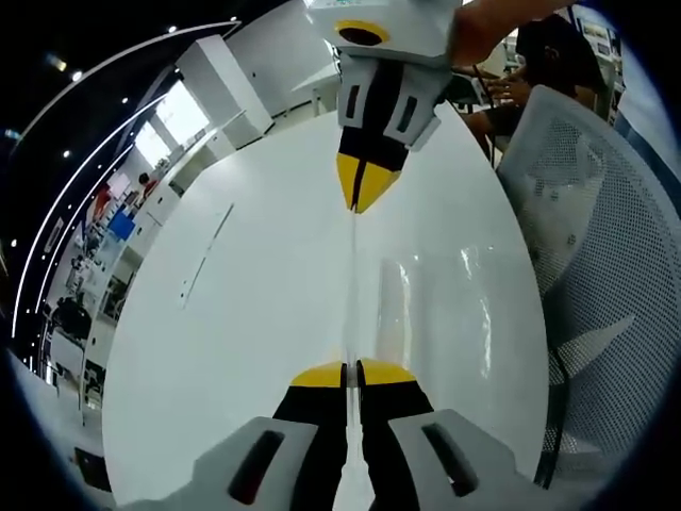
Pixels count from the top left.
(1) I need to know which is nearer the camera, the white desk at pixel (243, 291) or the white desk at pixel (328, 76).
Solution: white desk at pixel (243, 291)
